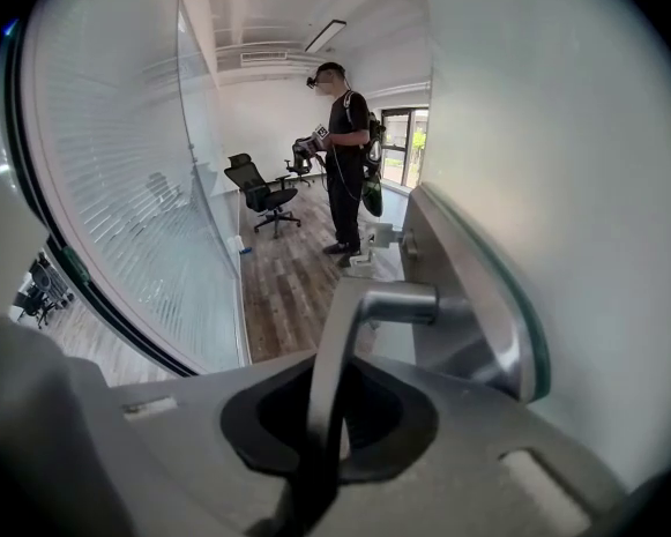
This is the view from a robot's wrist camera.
<question>Looking at this photo, what's the depth of the spot at pixel [267, 174]?</question>
<answer>approximately 3.71 meters</answer>
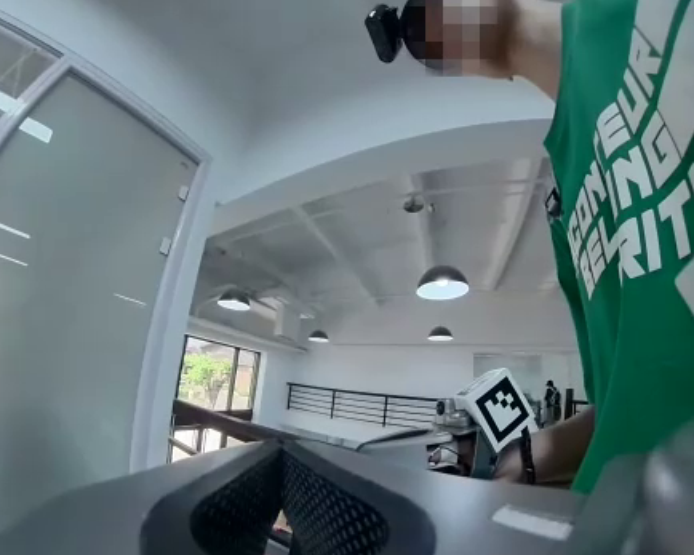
<question>Looking at this photo, what's the depth of the spot at pixel [461, 128]?</question>
<answer>approximately 0.91 meters</answer>
